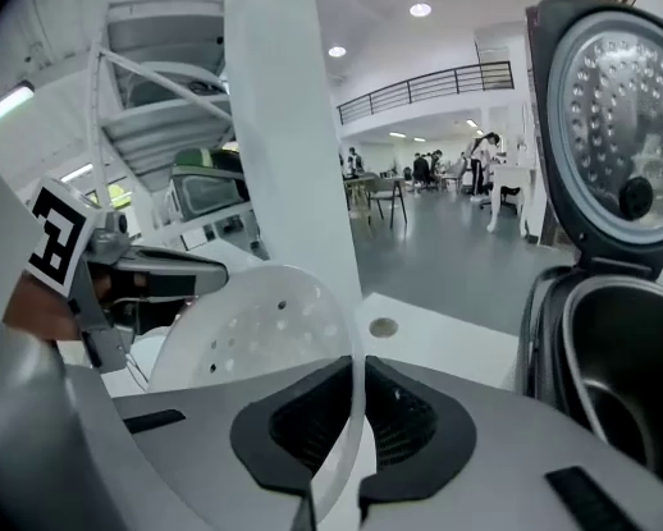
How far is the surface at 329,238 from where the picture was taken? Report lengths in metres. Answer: 0.659 metres from the camera.
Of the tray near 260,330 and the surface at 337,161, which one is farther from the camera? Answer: I think the surface at 337,161.
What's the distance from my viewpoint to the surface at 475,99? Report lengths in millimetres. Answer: Depth: 2940 millimetres.
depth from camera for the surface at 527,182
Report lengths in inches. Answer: Somewhere near 49.0 inches.
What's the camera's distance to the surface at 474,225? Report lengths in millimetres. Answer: It's roughly 2049 millimetres from the lens.
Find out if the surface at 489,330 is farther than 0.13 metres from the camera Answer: yes
